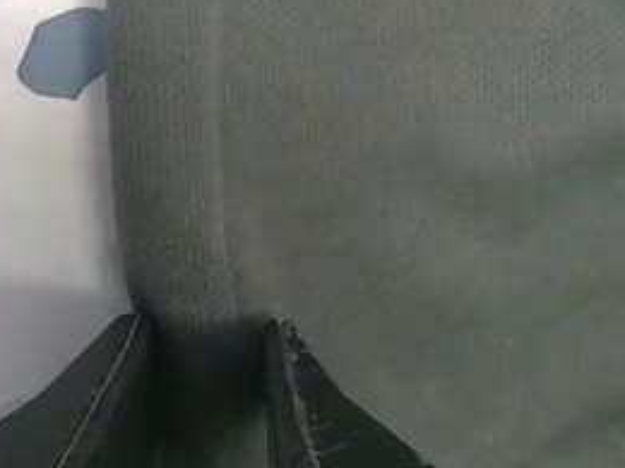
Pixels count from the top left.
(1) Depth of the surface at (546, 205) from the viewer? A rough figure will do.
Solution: Looks like 17 centimetres.
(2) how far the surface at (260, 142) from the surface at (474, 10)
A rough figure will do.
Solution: Somewhere around 4 centimetres.
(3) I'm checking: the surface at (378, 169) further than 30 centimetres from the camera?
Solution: no
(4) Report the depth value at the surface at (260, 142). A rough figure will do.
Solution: It's 15 centimetres away.
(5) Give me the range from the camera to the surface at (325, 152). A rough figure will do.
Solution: I'd estimate 15 centimetres.
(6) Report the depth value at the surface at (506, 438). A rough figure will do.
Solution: 18 centimetres from the camera.
